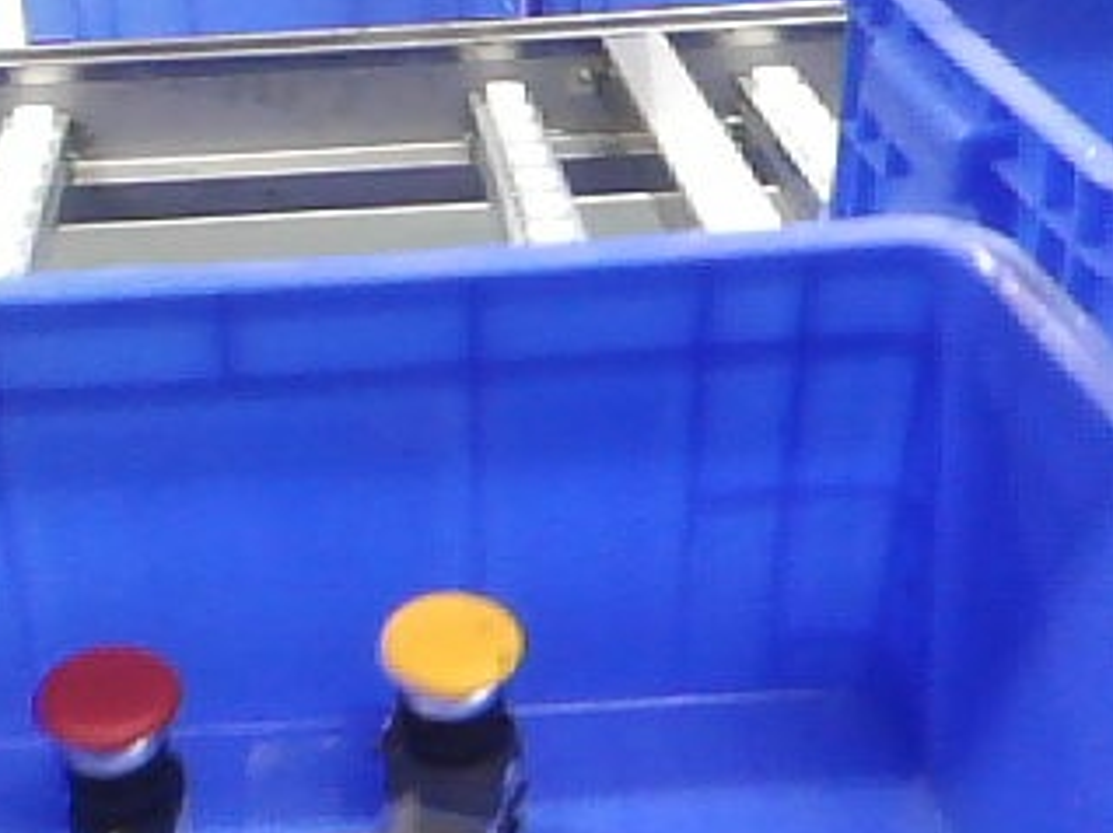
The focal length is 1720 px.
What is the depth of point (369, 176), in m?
1.141
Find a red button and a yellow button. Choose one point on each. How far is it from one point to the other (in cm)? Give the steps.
Red button: at (113, 694), depth: about 45.5 cm
Yellow button: at (449, 642), depth: about 46.4 cm
Gap across the image: about 9.0 cm
Depth gap = 46.4 - 45.5 = 0.9 cm
Total distance = sqrt(gap across the image^2 + depth gap^2) = sqrt(9.0^2 + 0.9^2) = 9.0 cm
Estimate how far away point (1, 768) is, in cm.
54.3
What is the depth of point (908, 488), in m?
0.509
